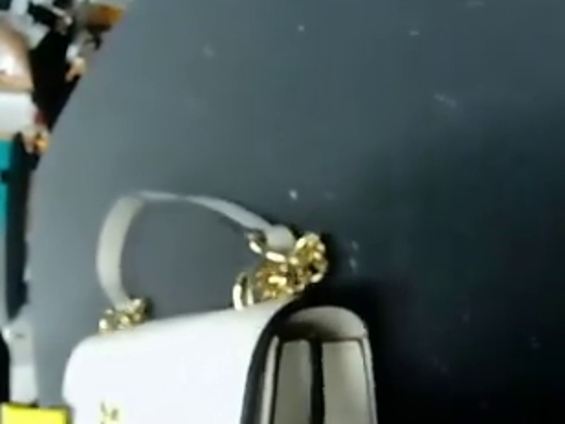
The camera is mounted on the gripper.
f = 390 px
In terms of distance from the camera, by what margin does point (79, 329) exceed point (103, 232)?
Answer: 5.9 cm.
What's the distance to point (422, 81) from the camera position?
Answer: 12.1 cm.
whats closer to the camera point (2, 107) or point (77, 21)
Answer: Point (77, 21).
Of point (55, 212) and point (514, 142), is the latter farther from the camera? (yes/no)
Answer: No.
